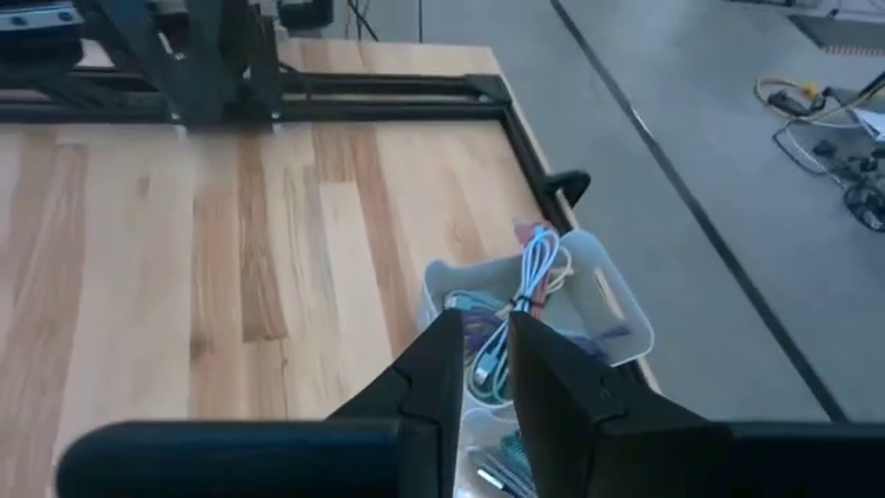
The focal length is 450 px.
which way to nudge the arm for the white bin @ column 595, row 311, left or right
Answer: right
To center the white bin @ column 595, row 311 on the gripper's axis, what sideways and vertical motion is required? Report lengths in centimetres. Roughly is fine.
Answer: right: 15, down: 17
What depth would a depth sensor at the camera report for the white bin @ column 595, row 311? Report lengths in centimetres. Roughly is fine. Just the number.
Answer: 47
